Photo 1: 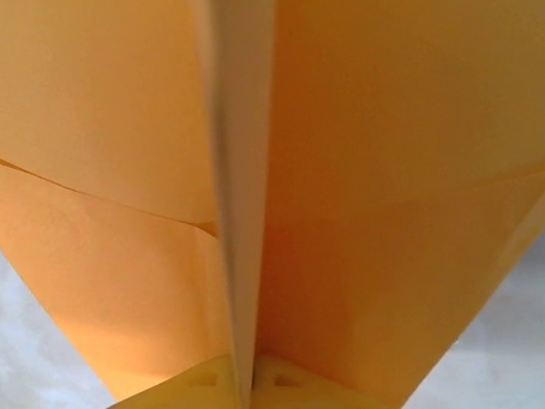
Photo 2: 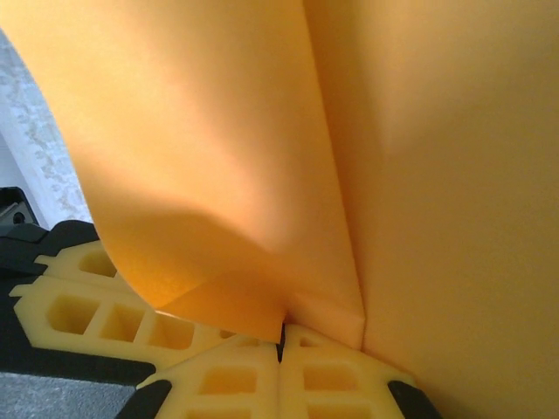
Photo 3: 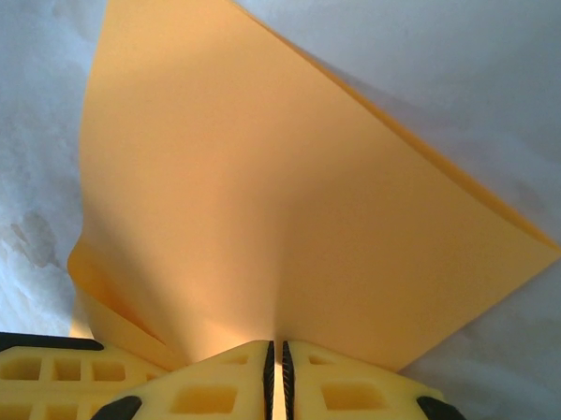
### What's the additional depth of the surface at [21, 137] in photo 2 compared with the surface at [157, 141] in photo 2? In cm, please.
29.0 centimeters.

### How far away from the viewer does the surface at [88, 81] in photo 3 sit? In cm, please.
10.0 centimeters.

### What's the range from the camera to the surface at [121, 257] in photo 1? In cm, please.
8.5 centimeters.

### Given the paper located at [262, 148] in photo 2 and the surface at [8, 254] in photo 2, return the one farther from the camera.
The surface at [8, 254] in photo 2.

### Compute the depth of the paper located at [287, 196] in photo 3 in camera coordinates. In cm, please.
7.6 centimeters.

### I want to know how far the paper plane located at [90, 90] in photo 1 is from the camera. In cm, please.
7.7 centimeters.

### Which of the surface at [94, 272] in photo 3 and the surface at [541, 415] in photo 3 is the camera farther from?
The surface at [94, 272] in photo 3.

